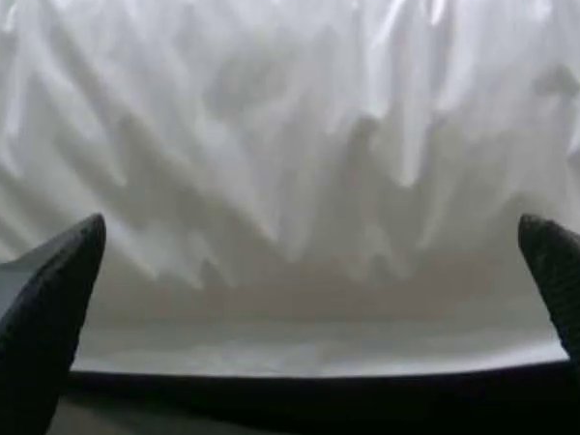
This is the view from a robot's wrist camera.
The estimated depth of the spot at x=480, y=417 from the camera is 18 inches.
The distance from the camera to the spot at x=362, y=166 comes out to 14 inches.
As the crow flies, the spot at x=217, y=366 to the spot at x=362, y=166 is 7 inches.
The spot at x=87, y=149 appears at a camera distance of 15 inches.
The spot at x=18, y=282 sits 3 inches from the camera.
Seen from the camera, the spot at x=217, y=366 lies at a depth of 16 inches.
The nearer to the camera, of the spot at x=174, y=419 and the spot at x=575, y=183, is the spot at x=575, y=183.
